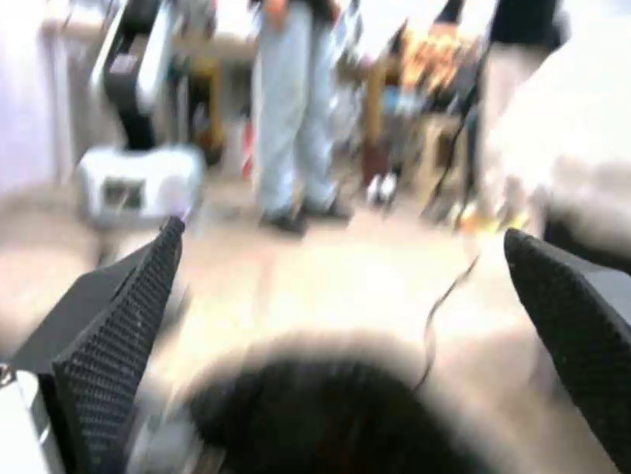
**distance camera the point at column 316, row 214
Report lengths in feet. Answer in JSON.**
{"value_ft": 6.0}

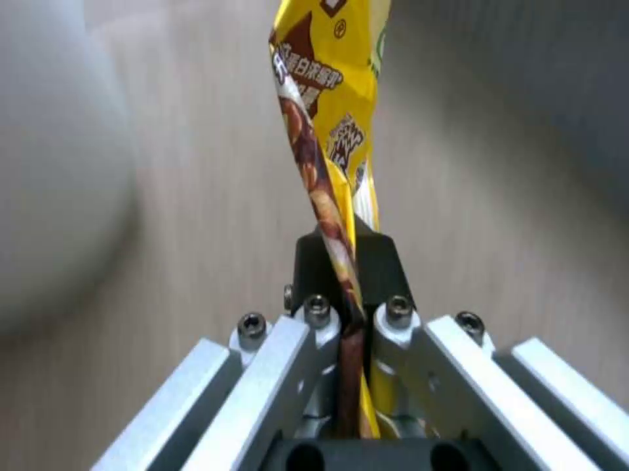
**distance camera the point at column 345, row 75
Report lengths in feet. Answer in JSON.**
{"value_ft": 0.4}

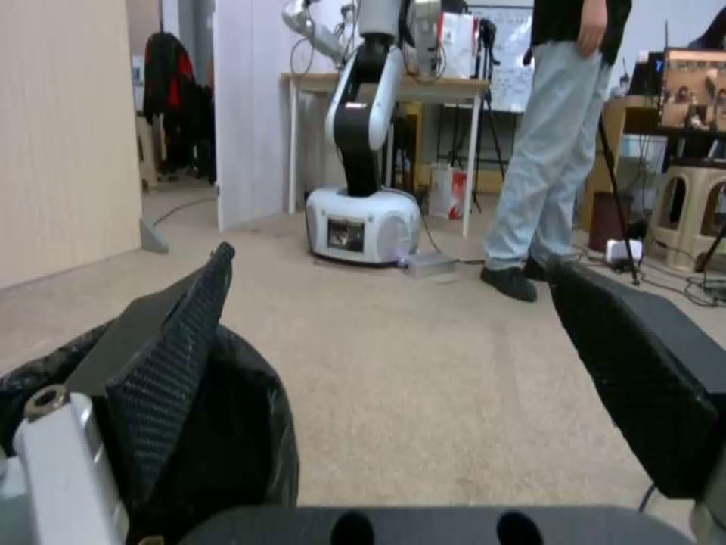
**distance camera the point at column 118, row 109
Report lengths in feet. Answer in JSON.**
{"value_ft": 4.7}

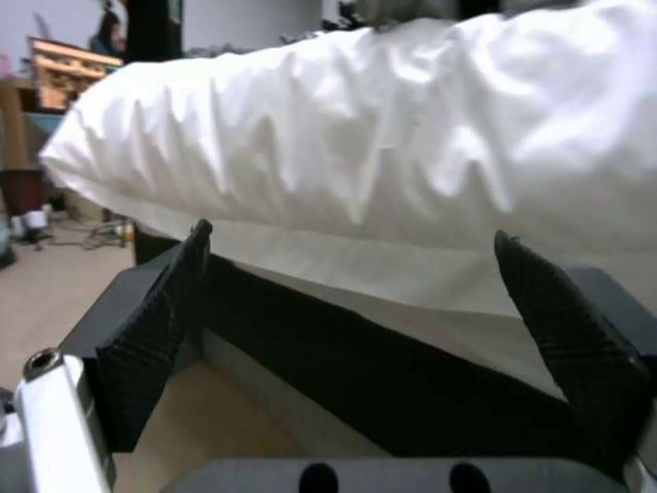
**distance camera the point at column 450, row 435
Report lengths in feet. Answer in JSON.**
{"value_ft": 1.1}

